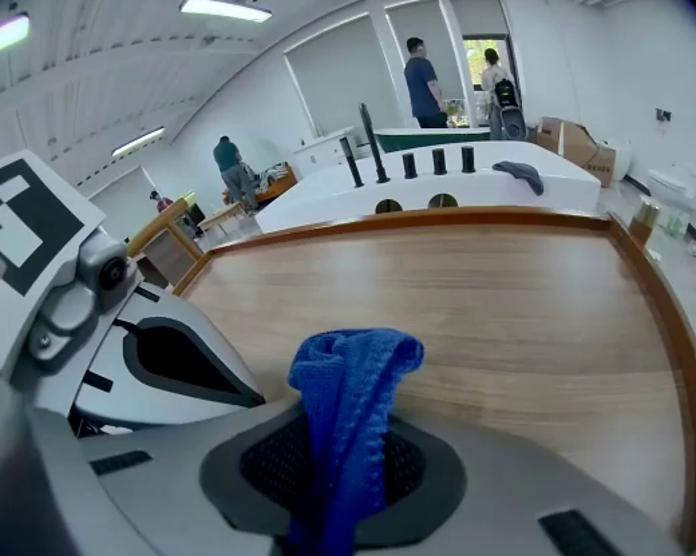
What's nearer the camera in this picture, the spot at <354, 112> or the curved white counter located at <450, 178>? the curved white counter located at <450, 178>
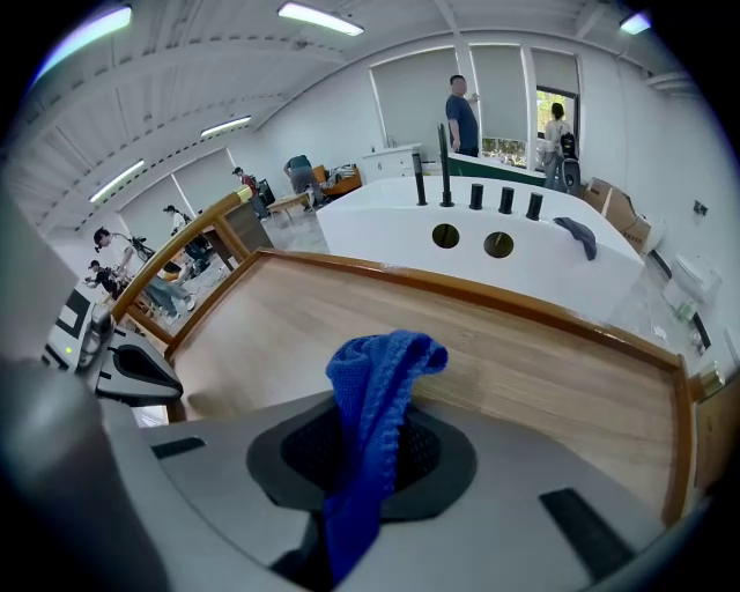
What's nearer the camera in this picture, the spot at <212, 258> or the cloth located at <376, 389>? the cloth located at <376, 389>
